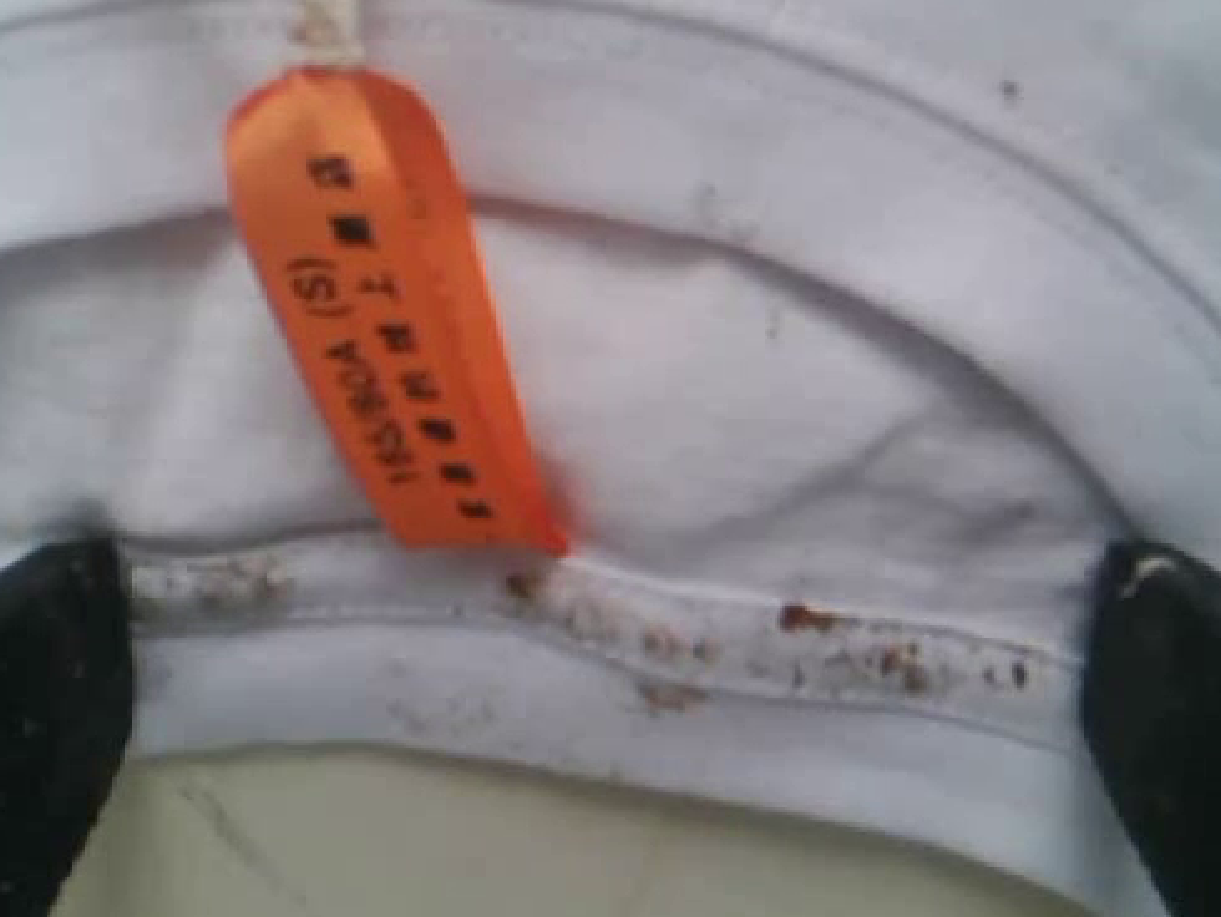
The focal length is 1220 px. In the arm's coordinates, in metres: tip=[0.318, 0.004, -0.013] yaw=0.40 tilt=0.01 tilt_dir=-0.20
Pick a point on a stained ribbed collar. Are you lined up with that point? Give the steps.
Stained ribbed collar: pixel (631, 636)
Spot straight below the gripper: (617, 616)
Offset right in the image ≈ 0.001 m
Offset up in the image ≈ -0.002 m
Image right, in the arm's axes = (cos(yaw), sin(yaw)) = (cos(0.40), sin(0.40)) = (0.921, 0.389)
Image up, in the arm's axes = (-sin(yaw), cos(yaw)) = (-0.389, 0.921)
Move = offset right · image right + offset up · image up = 0.001 · (0.921, 0.389) + (-0.002) · (-0.389, 0.921) = (0.002, -0.001) m
Goal = tip + move = (0.318, 0.004) + (0.002, -0.001) = (0.320, 0.003) m
Length of the move = √(0.002² + (-0.001)²) = 0.002 m
Lined up (within 0.02 m)? 0.002 < 0.02, so yes
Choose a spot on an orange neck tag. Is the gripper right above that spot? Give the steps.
Orange neck tag: pixel (394, 307)
Spot straight below the gripper: (617, 616)
Offset right in the image ≈ -0.018 m
Offset up in the image ≈ 0.037 m
Image right, in the arm's axes = (cos(yaw), sin(yaw)) = (cos(0.40), sin(0.40)) = (0.921, 0.389)
Image up, in the arm's axes = (-sin(yaw), cos(yaw)) = (-0.389, 0.921)
Move = offset right · image right + offset up · image up = -0.018 · (0.921, 0.389) + 0.037 · (-0.389, 0.921) = (-0.031, 0.027) m
Goal = tip + move = (0.318, 0.004) + (-0.031, 0.027) = (0.287, 0.031) m
Length of the move = √((-0.031)² + 0.027²) = 0.041 m
Lined up (within 0.02 m)? 0.041 ≥ 0.02, so no
